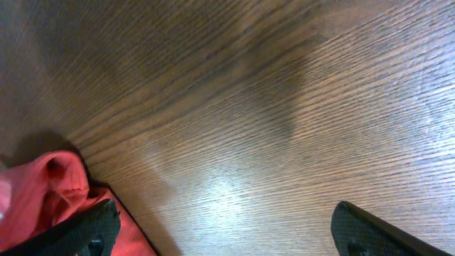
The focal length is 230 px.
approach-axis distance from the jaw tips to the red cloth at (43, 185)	3.5in
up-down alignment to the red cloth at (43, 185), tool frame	2.3in down
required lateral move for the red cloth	left
